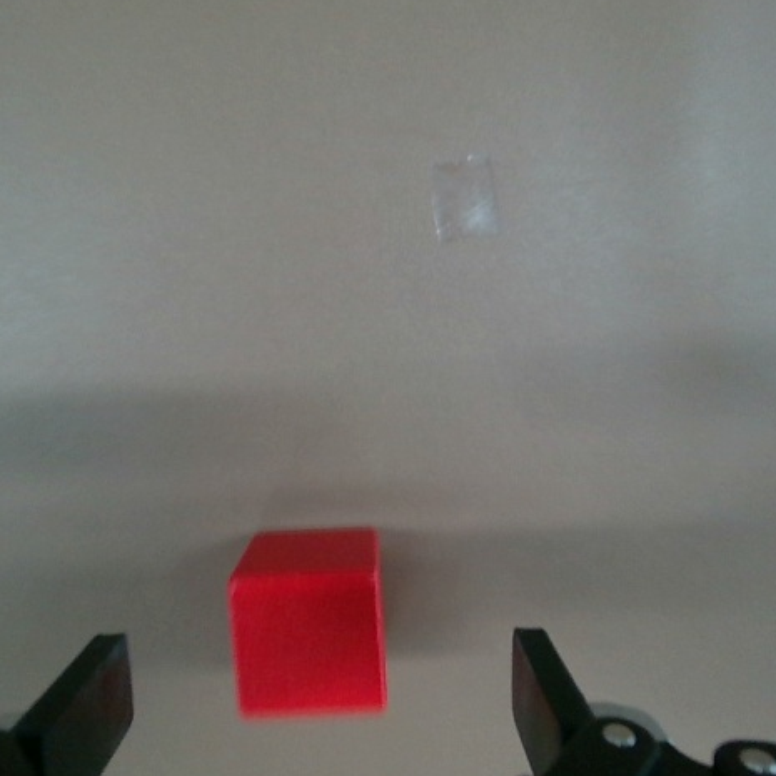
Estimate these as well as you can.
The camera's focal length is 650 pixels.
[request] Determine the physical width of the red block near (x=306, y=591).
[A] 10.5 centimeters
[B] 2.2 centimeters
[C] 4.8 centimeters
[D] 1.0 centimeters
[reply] C
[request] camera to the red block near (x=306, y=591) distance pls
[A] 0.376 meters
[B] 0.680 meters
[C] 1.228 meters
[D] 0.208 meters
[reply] D
